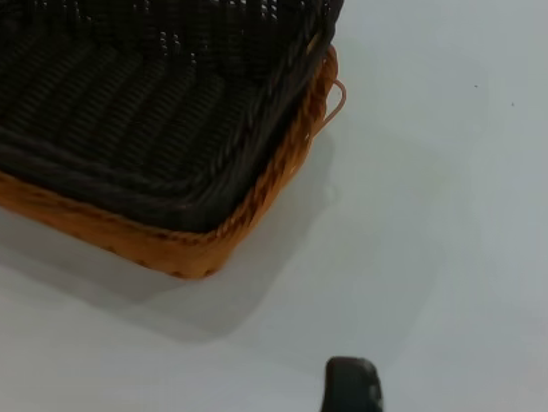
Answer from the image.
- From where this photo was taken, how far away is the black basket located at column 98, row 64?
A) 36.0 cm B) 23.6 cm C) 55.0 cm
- C
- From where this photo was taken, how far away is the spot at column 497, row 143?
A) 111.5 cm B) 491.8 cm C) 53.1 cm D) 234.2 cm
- C
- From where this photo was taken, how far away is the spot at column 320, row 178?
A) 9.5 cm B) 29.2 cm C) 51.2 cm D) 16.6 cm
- C
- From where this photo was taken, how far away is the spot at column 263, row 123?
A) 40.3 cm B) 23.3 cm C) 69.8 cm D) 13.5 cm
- A
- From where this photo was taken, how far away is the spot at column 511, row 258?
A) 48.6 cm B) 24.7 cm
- A
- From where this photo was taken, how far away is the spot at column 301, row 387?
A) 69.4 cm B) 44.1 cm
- B
